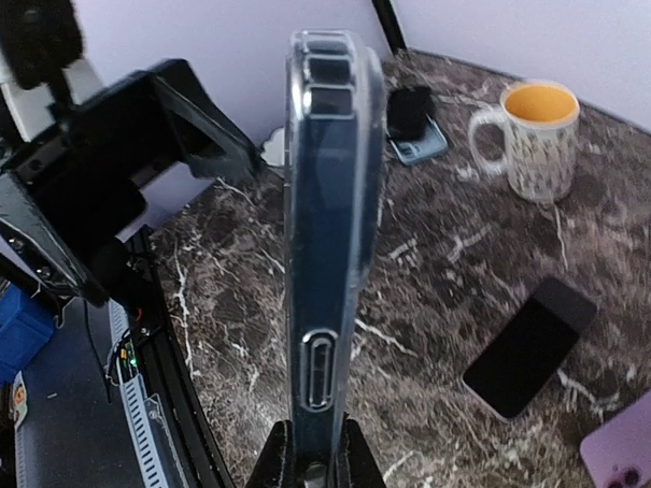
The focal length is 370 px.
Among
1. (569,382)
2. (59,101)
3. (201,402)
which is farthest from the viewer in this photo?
(201,402)

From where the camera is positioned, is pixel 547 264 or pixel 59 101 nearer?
pixel 59 101

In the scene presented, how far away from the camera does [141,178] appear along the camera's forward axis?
0.605 feet

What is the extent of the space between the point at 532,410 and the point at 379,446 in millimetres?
147

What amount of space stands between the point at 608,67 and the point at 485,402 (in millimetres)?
503

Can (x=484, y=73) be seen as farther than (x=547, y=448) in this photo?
Yes

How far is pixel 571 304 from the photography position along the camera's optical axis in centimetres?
30.5

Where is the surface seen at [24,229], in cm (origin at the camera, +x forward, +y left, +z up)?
(10.6, 11.2, 0.6)

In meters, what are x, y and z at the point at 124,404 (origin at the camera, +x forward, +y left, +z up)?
(0.454, 0.296, -0.238)

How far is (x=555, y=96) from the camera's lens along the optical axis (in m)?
0.34

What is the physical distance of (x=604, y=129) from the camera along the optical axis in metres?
0.41

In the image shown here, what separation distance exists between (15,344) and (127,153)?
0.76 m

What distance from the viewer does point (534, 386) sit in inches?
10.98

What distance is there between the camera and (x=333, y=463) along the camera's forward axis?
7.2 cm

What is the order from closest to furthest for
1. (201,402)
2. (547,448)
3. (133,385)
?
1. (547,448)
2. (201,402)
3. (133,385)

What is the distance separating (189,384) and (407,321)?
28.9cm

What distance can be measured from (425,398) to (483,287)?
132 mm

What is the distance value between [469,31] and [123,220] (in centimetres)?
69.5

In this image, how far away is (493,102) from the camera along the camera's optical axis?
53.5 cm

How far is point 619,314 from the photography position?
0.926 feet

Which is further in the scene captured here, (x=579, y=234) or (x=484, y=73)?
(x=484, y=73)

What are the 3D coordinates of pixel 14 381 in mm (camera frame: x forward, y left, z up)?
(602, 721, -318)

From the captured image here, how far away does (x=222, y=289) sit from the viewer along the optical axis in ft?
1.70
